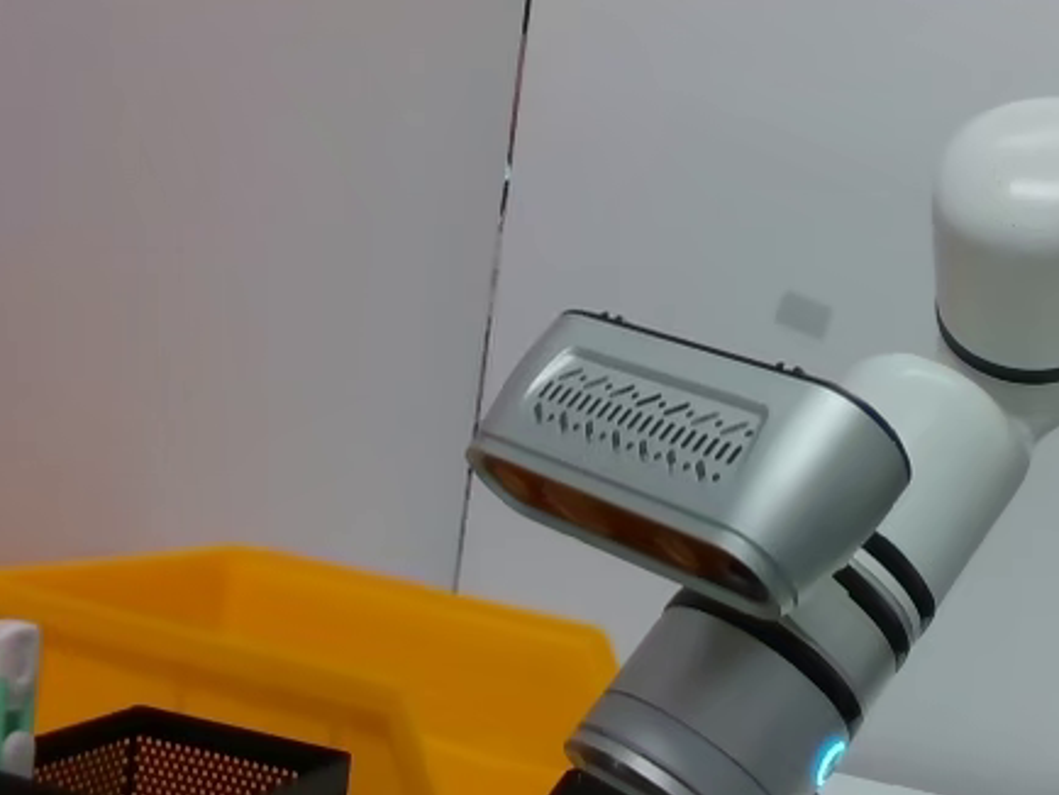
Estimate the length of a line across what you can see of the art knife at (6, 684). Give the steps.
Physical span ~ 3.9 cm
Endpoints: (1, 773), (10, 619)
Apparent span = sqrt((10 - 1)**2 + (773 - 619)**2) = 154 px
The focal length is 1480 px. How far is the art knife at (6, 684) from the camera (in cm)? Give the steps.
Depth = focal length * physical span / apparent span = 1480 * 3.9 / 154 = 37.5 cm
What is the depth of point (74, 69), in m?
0.577
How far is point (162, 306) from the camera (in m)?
0.642
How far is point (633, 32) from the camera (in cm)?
88.0
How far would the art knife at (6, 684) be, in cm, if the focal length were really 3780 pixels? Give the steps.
Depth = focal length * physical span / apparent span = 3780 * 3.9 / 154 = 95.7 cm
